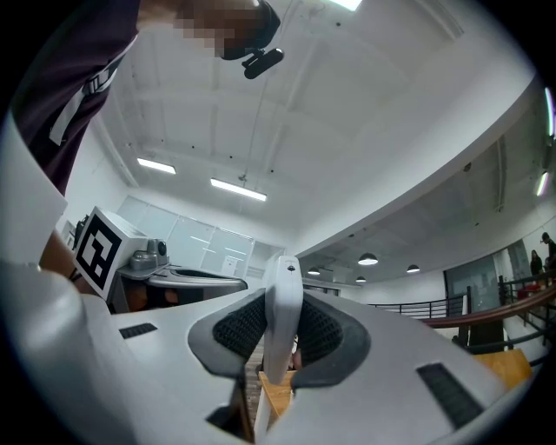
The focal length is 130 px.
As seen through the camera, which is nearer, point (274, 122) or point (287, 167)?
point (274, 122)

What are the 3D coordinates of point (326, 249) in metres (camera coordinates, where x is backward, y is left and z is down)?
(-6.276, -2.317, 1.365)

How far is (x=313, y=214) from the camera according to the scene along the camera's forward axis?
3.361 meters

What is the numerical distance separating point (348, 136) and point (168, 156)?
501.2 cm

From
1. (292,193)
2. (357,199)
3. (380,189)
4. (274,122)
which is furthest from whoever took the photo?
(292,193)

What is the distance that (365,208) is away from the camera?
167.4cm

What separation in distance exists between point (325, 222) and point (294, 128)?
6.856ft

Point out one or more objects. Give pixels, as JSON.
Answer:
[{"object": "white remote control", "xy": [282, 322]}]

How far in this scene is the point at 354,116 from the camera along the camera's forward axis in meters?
1.885

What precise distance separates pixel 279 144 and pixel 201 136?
2027 mm

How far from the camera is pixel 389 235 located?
4210mm

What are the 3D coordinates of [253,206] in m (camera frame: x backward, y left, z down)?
(-4.122, 0.846, -0.515)

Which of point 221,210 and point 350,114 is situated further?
point 221,210

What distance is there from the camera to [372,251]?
17.731 ft

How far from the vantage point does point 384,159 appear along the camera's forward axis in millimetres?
1474

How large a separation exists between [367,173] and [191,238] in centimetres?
424.8

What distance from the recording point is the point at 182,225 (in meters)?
3.248

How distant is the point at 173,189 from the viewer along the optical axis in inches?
139.84
